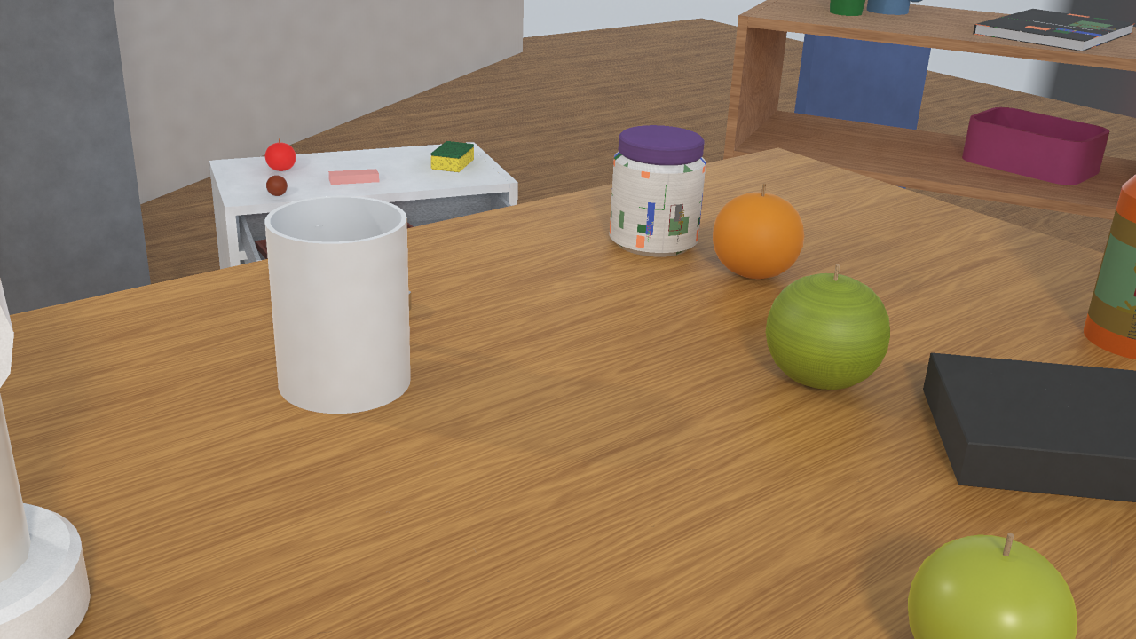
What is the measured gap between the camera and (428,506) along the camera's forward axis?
576mm

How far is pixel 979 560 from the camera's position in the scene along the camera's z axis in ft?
1.488

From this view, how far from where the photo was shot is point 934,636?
0.453 m

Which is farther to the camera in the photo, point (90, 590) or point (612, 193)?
point (612, 193)

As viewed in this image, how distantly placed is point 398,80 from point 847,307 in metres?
4.178

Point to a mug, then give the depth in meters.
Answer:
(340, 302), 0.628 meters

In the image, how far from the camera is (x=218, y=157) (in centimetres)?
367.0

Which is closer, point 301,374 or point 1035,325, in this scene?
point 301,374

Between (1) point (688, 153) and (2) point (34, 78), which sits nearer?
(1) point (688, 153)

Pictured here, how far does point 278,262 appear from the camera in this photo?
62.9cm

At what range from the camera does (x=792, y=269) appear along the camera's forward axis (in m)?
0.899

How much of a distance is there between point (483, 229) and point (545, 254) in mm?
76

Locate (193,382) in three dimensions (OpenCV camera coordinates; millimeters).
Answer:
(-235, 40, 686)

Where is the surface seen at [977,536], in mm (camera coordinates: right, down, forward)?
(178, 94, 474)

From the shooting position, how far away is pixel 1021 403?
64.7cm

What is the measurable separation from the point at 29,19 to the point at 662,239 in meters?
1.785

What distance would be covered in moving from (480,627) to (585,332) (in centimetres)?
31.4

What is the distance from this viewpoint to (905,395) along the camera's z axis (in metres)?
0.710
